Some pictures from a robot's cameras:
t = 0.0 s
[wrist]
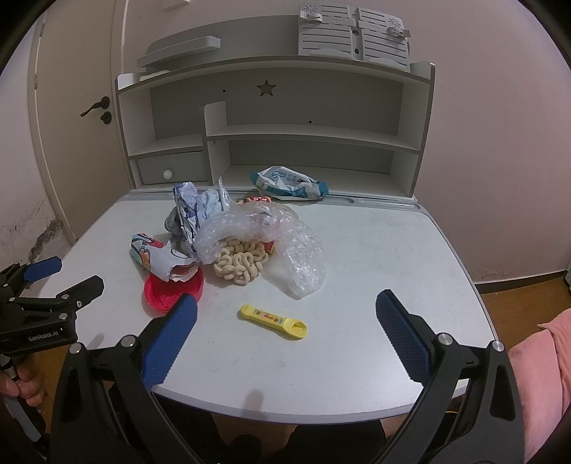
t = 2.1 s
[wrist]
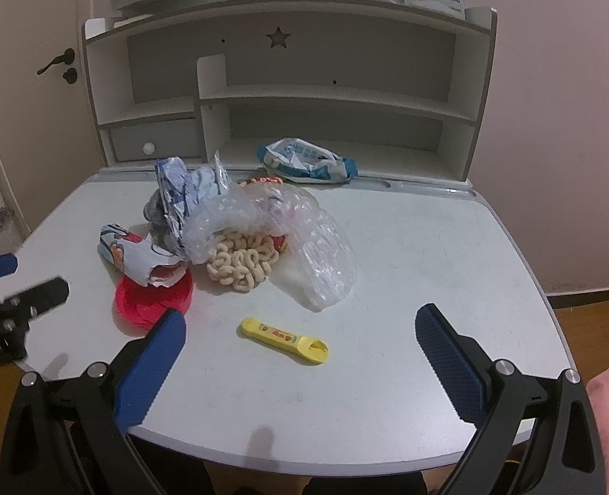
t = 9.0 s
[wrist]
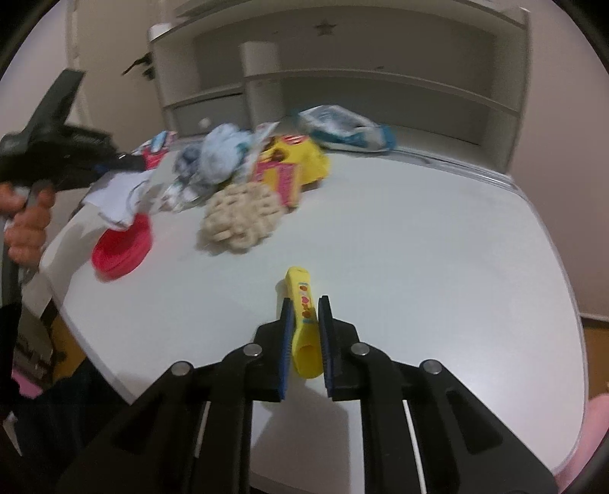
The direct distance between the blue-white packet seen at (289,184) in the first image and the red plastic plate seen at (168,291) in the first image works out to 289mm.
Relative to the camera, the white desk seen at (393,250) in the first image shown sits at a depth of 325mm.
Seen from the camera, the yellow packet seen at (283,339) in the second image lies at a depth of 222mm.
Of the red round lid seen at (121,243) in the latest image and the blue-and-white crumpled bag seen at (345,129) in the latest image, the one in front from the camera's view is the red round lid.
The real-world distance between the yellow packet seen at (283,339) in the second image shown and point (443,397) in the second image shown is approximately 144mm.
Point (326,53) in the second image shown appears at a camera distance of 461mm.
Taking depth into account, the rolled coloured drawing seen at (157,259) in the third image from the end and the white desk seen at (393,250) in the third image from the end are 345mm apart.
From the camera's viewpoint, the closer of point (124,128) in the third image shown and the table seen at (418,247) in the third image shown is the table seen at (418,247) in the third image shown.
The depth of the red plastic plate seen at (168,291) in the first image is 252mm.
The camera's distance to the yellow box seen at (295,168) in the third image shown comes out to 216mm.
